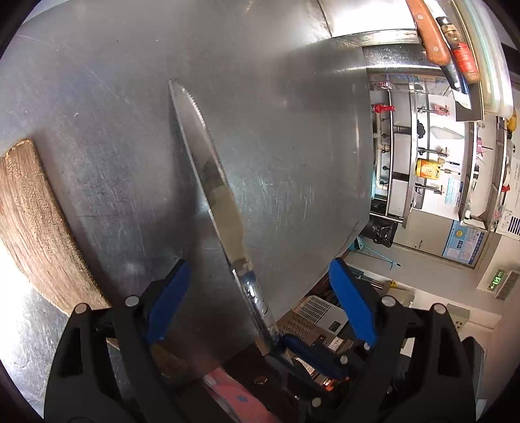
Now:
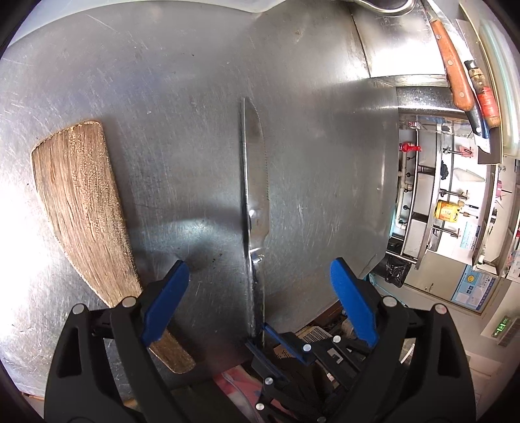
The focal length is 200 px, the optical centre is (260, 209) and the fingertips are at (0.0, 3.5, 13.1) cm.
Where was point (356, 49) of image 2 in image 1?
[313, 9]
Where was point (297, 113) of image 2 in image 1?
[249, 84]
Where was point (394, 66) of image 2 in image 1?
[358, 23]
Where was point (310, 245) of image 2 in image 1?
[283, 223]
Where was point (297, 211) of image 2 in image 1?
[261, 189]
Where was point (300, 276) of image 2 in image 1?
[277, 257]
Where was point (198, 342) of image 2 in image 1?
[184, 343]
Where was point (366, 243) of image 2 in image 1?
[347, 211]
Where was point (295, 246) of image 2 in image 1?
[266, 227]
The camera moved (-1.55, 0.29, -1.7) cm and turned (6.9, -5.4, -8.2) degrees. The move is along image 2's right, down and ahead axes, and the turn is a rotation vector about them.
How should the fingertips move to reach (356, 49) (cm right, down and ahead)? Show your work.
In image 1: (313, 9)
Lens distortion: too large to triangulate
Depth: about 17.0 cm
Right of the camera: about 12.1 cm
Down from the camera: about -20.2 cm
From the fingertips = (right, down, depth) - fingertips = (12.1, -20.2, 17.0) - (0.0, 3.5, 13.1) = (12.1, -23.7, 3.9) cm
Would closing now pinch that exact spot? no
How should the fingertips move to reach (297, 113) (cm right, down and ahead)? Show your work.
In image 1: (249, 84)
Lens distortion: too large to triangulate
Depth: about 14.4 cm
Right of the camera: about 2.9 cm
Down from the camera: about -7.6 cm
From the fingertips = (right, down, depth) - fingertips = (2.9, -7.6, 14.4) - (0.0, 3.5, 13.1) = (2.9, -11.1, 1.3) cm
Would closing now pinch that exact spot? no
